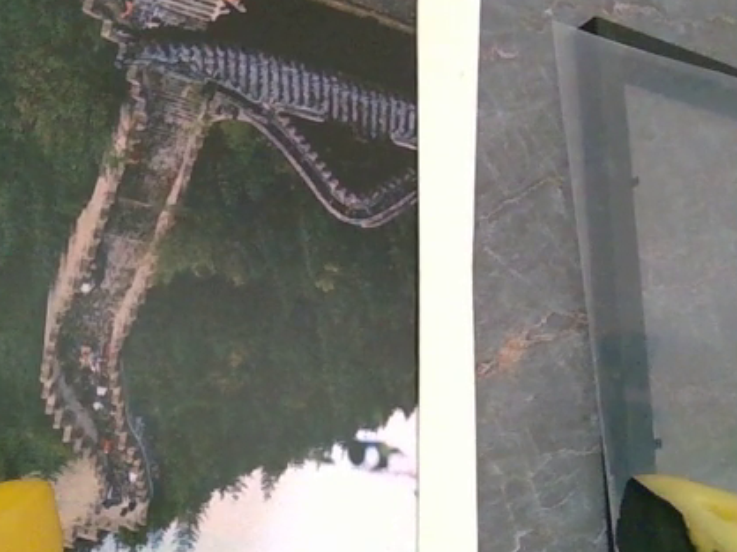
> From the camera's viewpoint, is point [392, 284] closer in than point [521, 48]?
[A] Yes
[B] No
[A] Yes
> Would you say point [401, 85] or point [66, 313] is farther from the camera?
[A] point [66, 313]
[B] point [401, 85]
[B] point [401, 85]
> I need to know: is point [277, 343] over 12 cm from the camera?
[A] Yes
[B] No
[A] Yes
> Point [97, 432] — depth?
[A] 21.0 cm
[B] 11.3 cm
[A] 21.0 cm
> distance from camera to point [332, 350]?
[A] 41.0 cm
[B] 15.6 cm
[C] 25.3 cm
[C] 25.3 cm
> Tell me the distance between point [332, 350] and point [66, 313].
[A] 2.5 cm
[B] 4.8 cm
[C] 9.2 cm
[C] 9.2 cm
